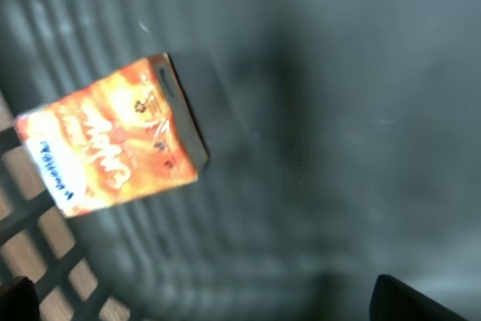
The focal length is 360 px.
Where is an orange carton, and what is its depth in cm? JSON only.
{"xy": [110, 140], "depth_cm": 14.9}
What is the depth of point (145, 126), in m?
0.14
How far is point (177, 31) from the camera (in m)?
0.15
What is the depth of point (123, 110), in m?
0.14
